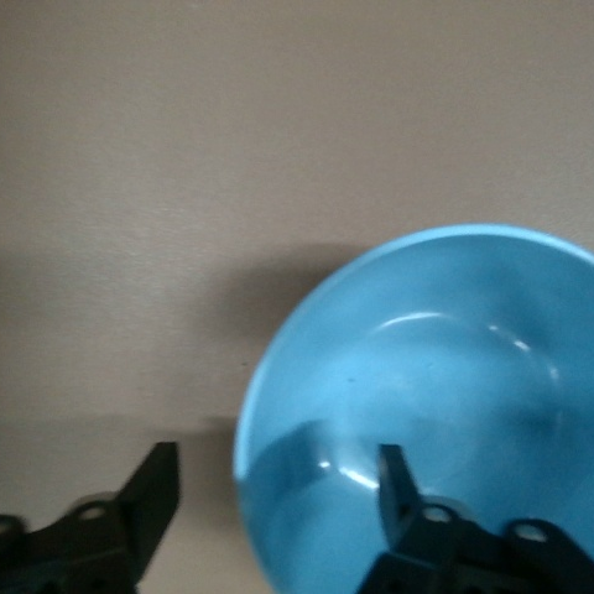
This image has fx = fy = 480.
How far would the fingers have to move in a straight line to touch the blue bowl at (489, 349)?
approximately 0.091 m
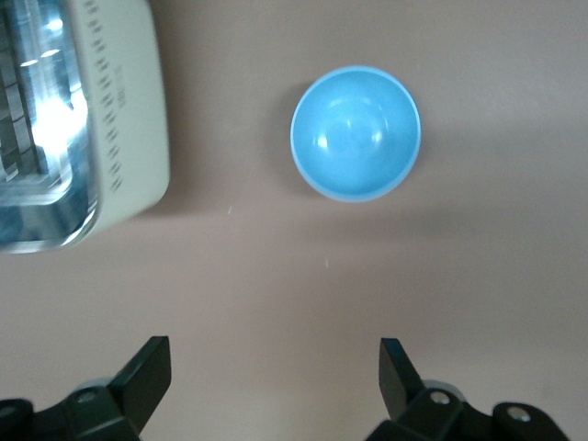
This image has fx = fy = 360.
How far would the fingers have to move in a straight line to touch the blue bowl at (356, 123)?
approximately 0.309 m
